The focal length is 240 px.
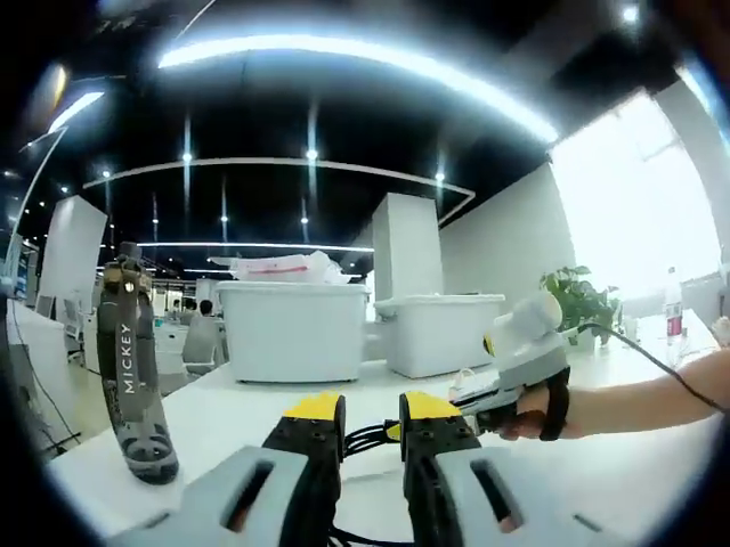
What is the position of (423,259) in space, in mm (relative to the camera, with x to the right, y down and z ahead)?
(661, -243, 3106)

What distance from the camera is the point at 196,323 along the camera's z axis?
162.0cm

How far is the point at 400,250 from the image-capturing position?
3.036 m

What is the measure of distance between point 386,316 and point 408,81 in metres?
2.164

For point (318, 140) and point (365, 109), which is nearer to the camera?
point (365, 109)

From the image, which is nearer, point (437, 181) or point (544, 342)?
point (544, 342)

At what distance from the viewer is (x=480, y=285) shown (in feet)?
11.204

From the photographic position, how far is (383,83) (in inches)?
67.47

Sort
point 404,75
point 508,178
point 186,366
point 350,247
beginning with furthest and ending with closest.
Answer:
point 350,247 > point 508,178 > point 404,75 > point 186,366

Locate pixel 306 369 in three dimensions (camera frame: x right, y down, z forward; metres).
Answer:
(-0.181, 0.248, 0.598)

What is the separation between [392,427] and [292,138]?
2970 millimetres

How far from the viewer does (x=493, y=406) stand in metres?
0.156

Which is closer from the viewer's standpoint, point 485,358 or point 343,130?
point 485,358

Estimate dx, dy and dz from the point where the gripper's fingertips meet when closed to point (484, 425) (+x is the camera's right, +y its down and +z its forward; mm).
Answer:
(108, 91, 56)

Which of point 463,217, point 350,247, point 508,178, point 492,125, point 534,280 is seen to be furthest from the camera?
point 350,247

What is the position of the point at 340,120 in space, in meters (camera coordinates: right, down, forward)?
(-0.355, -1.703, 2.181)

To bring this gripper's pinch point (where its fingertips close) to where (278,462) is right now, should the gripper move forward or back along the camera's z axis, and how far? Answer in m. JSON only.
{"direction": "back", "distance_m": 0.076}

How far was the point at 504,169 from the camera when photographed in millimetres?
2668

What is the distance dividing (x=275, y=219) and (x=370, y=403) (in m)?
4.372

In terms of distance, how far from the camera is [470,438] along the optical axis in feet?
0.209

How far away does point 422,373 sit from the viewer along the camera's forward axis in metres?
0.650

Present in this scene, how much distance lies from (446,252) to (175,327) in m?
4.424

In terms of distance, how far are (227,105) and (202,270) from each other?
4.960 m

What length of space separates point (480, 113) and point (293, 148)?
2.207 meters

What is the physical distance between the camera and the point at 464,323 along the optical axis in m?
0.691

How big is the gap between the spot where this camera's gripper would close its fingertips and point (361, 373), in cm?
69.3

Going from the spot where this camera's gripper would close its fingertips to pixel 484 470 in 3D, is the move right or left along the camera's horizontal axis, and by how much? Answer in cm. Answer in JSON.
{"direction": "right", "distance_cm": 3.4}
